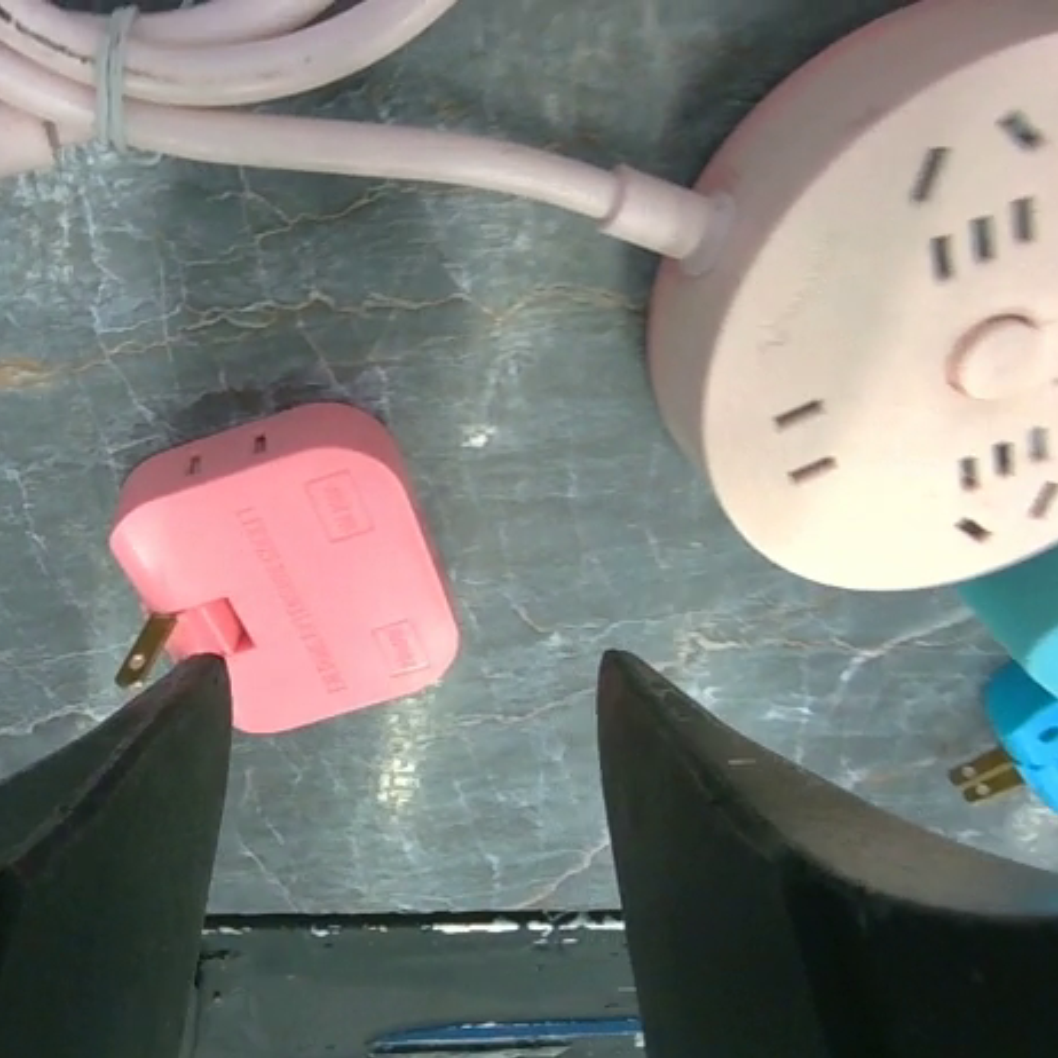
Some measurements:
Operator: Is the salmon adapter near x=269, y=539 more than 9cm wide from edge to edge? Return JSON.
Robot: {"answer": false}
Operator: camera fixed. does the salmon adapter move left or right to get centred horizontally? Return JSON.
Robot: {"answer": "right"}
